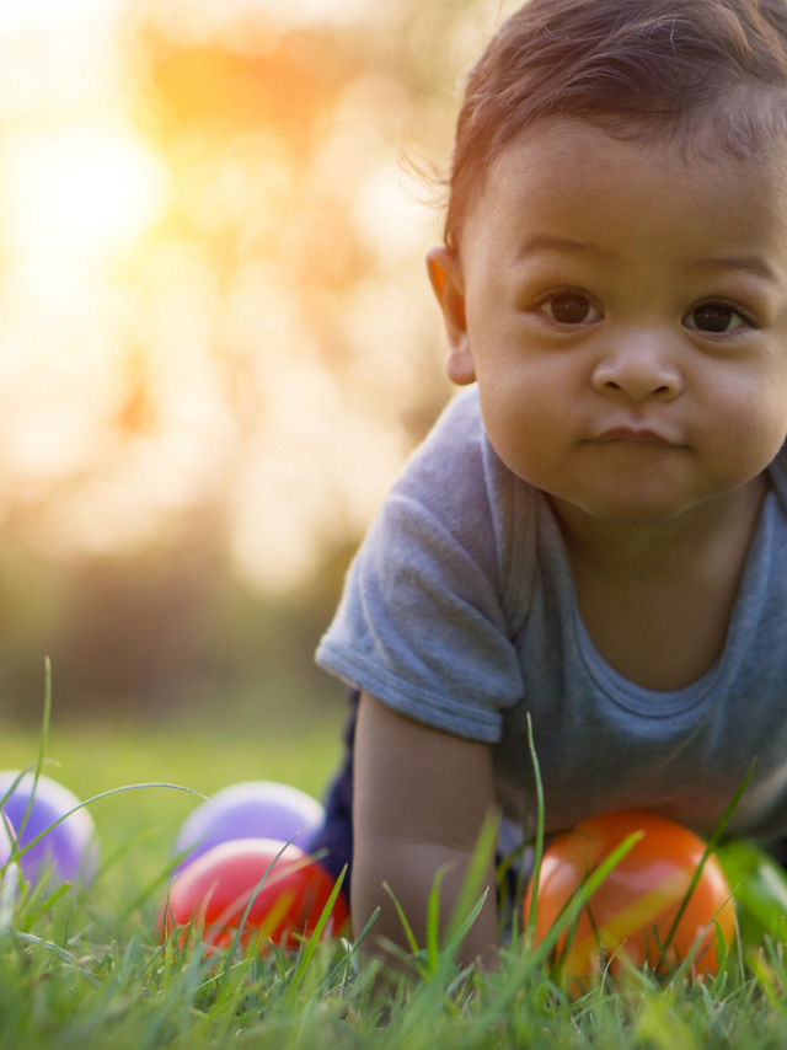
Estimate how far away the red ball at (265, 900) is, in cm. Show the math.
Edges: (163, 908), (346, 910)
True size ≈ 29.0 cm
Size in the image = √((346 - 163)² + (910 - 908)²) = 183 px
Focal length ≈ 1290 px
Distance from the camera = focal length · true size / size in the image = 1290 · 29.0 / 183 = 204.4 cm
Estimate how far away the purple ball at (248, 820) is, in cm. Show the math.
Edges: (175, 839), (323, 813)
True size ≈ 30.8 cm
Size in the image = √((323 - 175)² + (839 - 813)²) = 150 px
Distance from the camera = focal length · true size / size in the image = 1290 · 30.8 / 150 = 264.9 cm
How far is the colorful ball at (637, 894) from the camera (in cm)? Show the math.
Edges: (535, 902), (734, 902)
True size ≈ 26.9 cm
Size in the image = 734 - 535 = 199 px
Distance from the camera = focal length · true size / size in the image = 1290 · 26.9 / 199 = 174.4 cm
